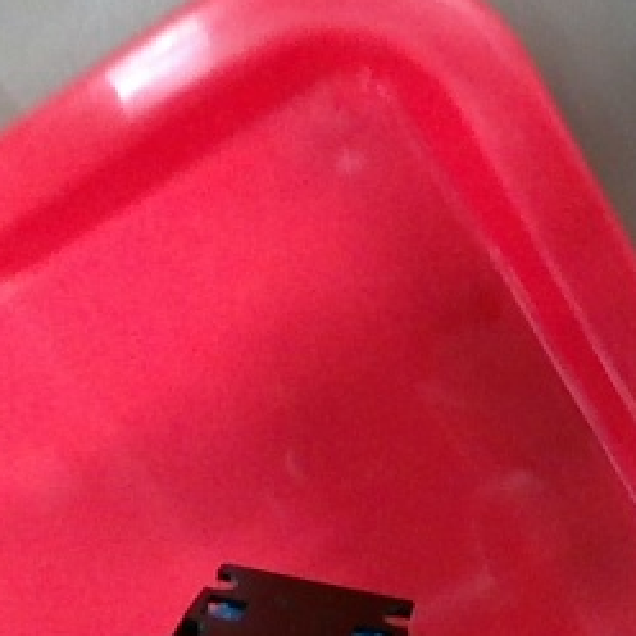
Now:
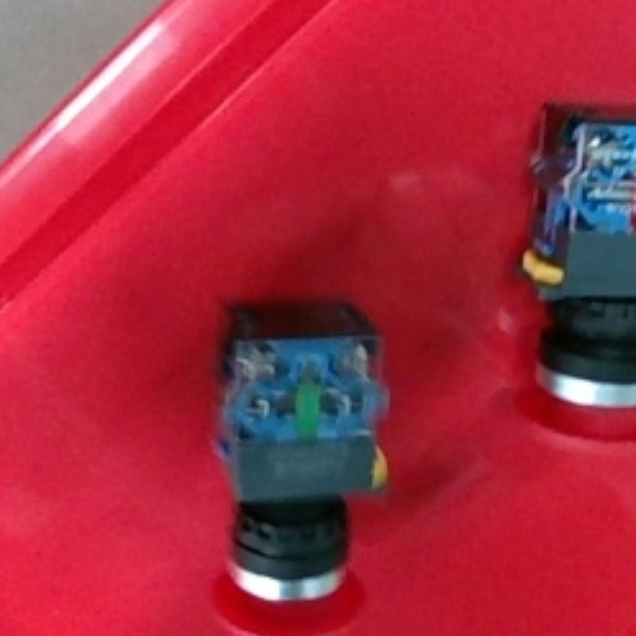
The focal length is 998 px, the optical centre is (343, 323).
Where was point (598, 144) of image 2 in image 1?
moved
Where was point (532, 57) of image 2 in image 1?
[224, 375]
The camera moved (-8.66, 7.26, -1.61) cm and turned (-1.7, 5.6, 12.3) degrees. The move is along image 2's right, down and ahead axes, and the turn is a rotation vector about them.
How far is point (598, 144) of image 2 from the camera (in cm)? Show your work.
Match in image 1: it moved, so can't triangulate
Depth: about 21.0 cm
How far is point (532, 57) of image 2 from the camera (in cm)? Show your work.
Match in image 1: (224, 375)
Lens distortion: small
With the camera's turn undone = (224, 375) rotated by (1.7, -5.6, -12.3) degrees = (136, 381)
Disparity in x = 136 - 532 = -396 px
Pixels from centre = 136 - 343 = -207 px
Depth = (focal length * move right - pixels from centre * move ahead) / disparity = (998 * (-8.66) - (-207) * (-1.61)) / (-396) = (-8642.68 - 333.27) / (-396) = -8975.95 / (-396) = 22.7 cm
